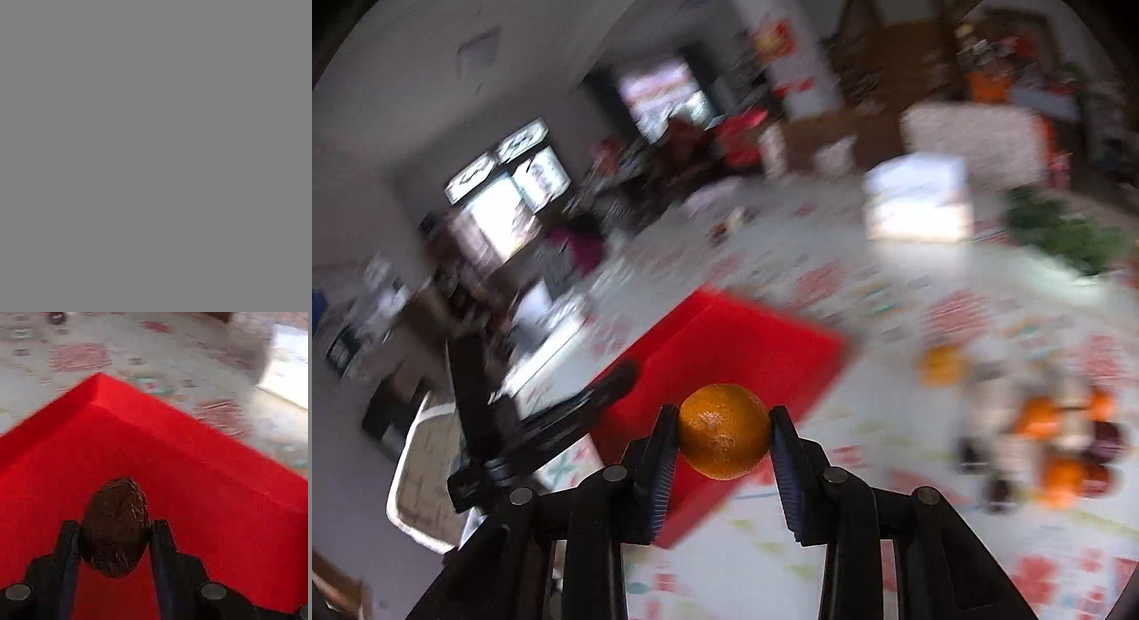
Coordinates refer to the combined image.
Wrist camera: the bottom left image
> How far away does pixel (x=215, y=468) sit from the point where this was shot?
280 mm
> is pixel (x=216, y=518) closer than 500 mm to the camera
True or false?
true
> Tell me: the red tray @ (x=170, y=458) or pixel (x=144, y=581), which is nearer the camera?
pixel (x=144, y=581)
